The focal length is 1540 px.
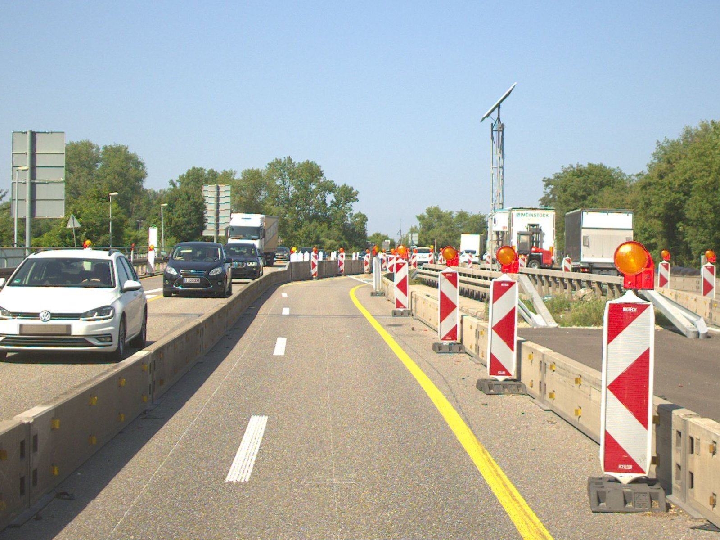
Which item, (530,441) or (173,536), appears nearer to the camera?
(173,536)

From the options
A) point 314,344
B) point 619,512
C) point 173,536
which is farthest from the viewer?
point 314,344

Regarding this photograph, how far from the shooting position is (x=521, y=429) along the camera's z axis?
12.9 metres

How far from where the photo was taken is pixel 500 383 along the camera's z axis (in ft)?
53.0

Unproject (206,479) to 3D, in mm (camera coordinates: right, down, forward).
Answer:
(-991, 1348, 9992)

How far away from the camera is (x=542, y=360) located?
1598 cm

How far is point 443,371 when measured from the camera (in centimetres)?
1870

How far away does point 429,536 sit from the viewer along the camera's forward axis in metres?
8.18

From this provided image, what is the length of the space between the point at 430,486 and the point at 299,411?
14.7ft

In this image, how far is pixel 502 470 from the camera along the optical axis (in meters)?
10.4

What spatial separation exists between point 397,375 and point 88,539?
34.0 feet

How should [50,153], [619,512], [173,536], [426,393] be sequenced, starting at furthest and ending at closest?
[50,153]
[426,393]
[619,512]
[173,536]

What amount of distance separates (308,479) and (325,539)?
2057 millimetres

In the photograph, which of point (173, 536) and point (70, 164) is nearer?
point (173, 536)

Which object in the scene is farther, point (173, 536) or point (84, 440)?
point (84, 440)

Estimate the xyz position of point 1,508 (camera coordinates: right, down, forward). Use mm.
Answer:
(-1801, 1188, 7765)

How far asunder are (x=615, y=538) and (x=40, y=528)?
3.05 metres

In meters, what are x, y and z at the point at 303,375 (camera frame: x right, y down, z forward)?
(-0.66, 1.23, 18.14)

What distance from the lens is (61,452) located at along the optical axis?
931cm

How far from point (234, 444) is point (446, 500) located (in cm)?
295

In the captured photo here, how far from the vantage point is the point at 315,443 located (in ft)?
39.0

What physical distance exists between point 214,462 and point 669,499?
132 inches

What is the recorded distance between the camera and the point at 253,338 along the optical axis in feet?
81.2
